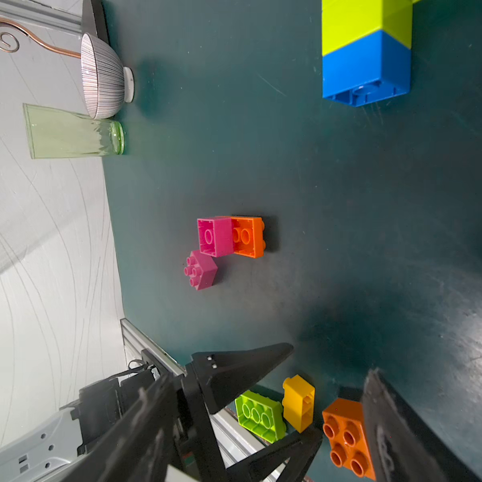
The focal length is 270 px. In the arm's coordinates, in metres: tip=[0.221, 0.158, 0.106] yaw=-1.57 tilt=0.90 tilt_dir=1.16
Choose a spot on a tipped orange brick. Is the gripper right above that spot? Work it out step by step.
Tipped orange brick: at (249, 235)
Going straight down, the gripper lands at: (395, 311)
Gap right in the image: about -0.117 m
Gap up in the image: about 0.030 m
Image right, in the arm's axes = (cos(yaw), sin(yaw)) = (cos(-1.57), sin(-1.57)) = (0.001, -1.000)
Image up, in the arm's axes = (-sin(yaw), cos(yaw)) = (1.000, 0.001)
Move = gap right * image right + gap up * image up = -0.117 * (0.001, -1.000) + 0.030 * (1.000, 0.001) = (0.030, 0.117) m
Target = tip + move = (0.221, 0.158) + (0.030, 0.117) = (0.251, 0.275) m
Length of the move = sqrt(0.030^2 + 0.117^2) = 0.121 m
Lined up (within 0.02 m)? 0.121 >= 0.02, so no
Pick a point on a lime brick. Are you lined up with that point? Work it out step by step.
Lime brick: at (259, 414)
Going straight down, the gripper lands at: (395, 311)
Gap right in the image: about -0.112 m
Gap up in the image: about -0.130 m
Image right, in the arm's axes = (cos(yaw), sin(yaw)) = (cos(-1.57), sin(-1.57)) = (0.001, -1.000)
Image up, in the arm's axes = (-sin(yaw), cos(yaw)) = (1.000, 0.001)
Move = gap right * image right + gap up * image up = -0.112 * (0.001, -1.000) + (-0.130) * (1.000, 0.001) = (-0.130, 0.112) m
Target = tip + move = (0.221, 0.158) + (-0.130, 0.112) = (0.091, 0.270) m
Length of the move = sqrt((-0.130)^2 + 0.112^2) = 0.172 m
Lined up (within 0.02 m)? 0.172 >= 0.02, so no
